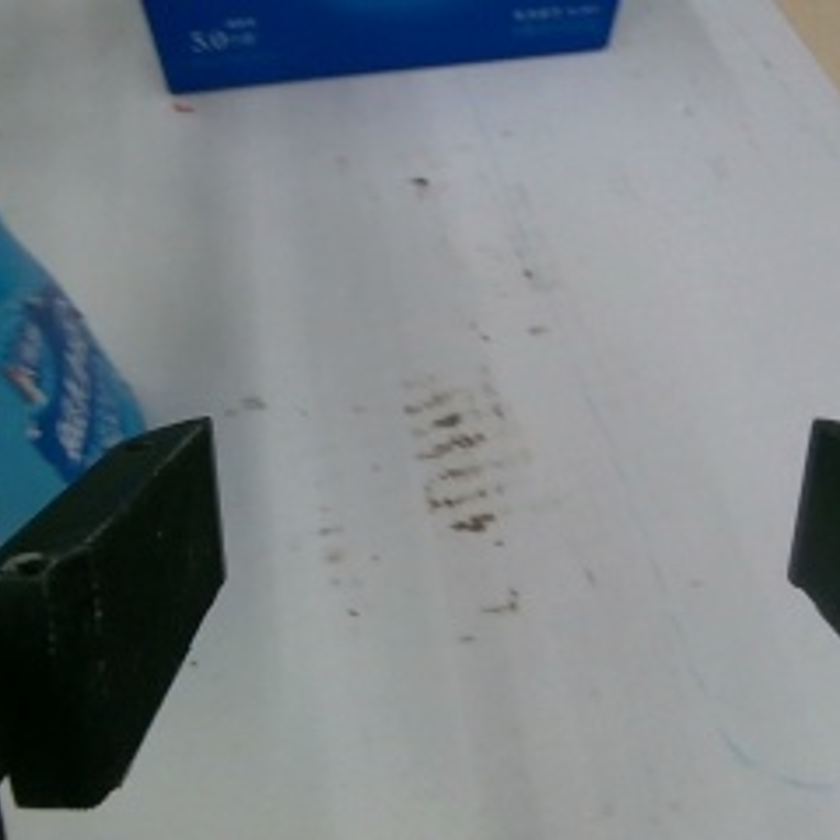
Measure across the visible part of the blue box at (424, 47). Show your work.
Physical size ≈ 23.8 cm
Endpoints: (159, 47), (600, 47)
Apparent size = 600 - 159 = 441 px
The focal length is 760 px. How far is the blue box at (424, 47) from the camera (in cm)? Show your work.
Depth = focal length · physical size / apparent size = 760 · 23.8 / 441 = 41.0 cm
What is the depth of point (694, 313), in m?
0.344
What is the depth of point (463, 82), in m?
0.415
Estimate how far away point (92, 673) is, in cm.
6.9
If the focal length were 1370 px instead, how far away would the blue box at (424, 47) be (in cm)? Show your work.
Depth = focal length · physical size / apparent size = 1370 · 23.8 / 441 = 73.9 cm
